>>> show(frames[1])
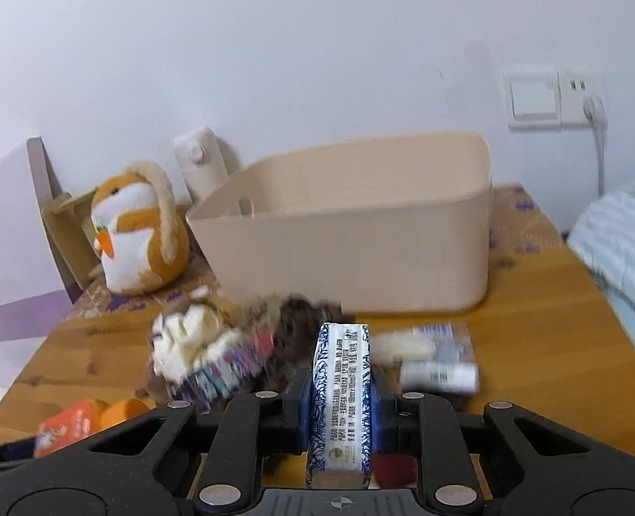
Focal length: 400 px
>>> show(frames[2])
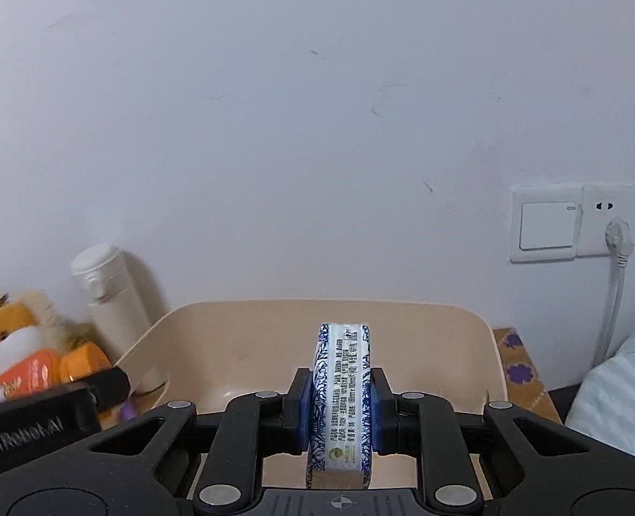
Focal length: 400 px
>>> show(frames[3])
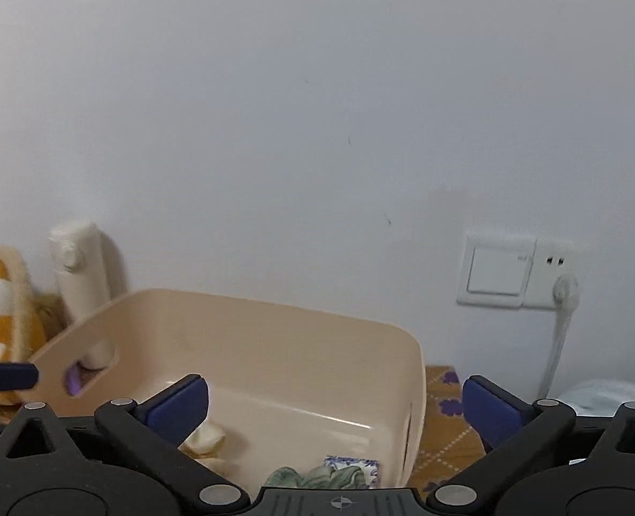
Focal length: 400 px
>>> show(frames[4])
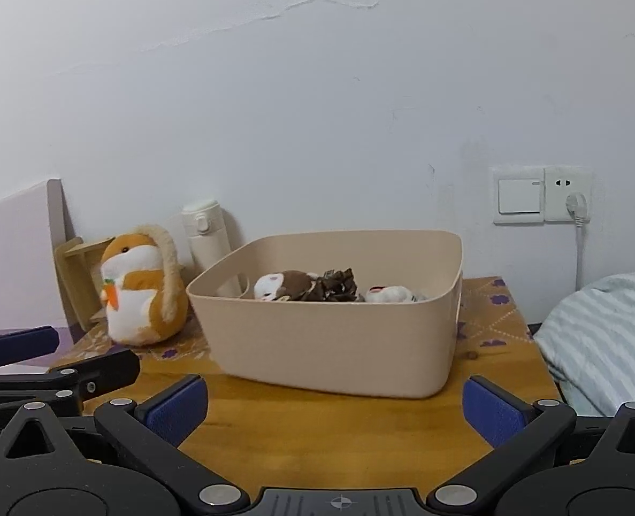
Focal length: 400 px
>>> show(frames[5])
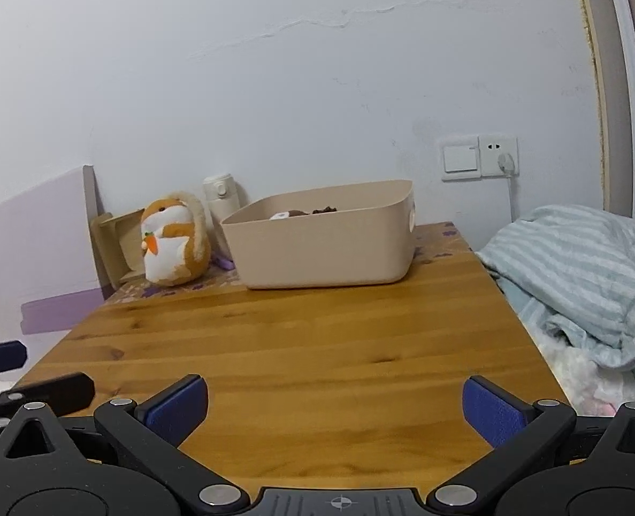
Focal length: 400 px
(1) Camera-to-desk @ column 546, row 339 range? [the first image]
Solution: 28.8 centimeters
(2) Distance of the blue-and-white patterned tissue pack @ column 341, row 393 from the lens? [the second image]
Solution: 11.2 centimeters
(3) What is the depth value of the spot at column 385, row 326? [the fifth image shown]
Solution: 46.4 centimeters
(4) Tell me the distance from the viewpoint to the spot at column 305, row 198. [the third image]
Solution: 42.6 centimeters
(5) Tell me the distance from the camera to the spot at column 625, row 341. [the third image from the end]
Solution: 46.1 centimeters
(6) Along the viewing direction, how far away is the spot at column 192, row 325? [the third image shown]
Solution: 39.8 centimeters
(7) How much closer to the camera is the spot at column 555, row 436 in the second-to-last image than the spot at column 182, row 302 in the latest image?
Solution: 60.7 centimeters
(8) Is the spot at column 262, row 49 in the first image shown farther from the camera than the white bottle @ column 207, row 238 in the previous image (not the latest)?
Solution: no
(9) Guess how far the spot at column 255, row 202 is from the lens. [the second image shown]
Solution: 40.6 centimeters
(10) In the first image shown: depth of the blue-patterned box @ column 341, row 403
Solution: 10.9 centimeters
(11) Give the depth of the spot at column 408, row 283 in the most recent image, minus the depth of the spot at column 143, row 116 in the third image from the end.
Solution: 16.1 centimeters
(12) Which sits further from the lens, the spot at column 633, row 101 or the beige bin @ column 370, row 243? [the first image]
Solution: the spot at column 633, row 101
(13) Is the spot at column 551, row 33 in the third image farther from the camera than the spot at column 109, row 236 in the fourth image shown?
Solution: no
